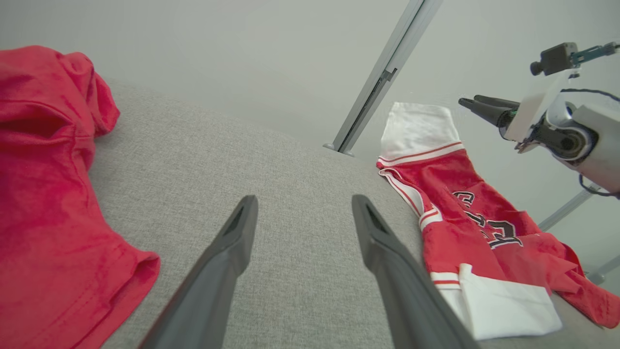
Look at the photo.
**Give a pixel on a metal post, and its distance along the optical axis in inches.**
(382, 77), 25.8 inches

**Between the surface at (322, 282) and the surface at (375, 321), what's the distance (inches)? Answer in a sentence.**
The direct distance between the surface at (322, 282) and the surface at (375, 321) works out to 1.9 inches.

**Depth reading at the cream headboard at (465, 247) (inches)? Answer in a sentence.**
I can't see the cream headboard here.

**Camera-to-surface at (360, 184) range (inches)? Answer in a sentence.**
From where the picture was taken, the surface at (360, 184) is about 13.3 inches away.

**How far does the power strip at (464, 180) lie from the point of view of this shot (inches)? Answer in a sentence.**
This photo doesn't show any power strip.

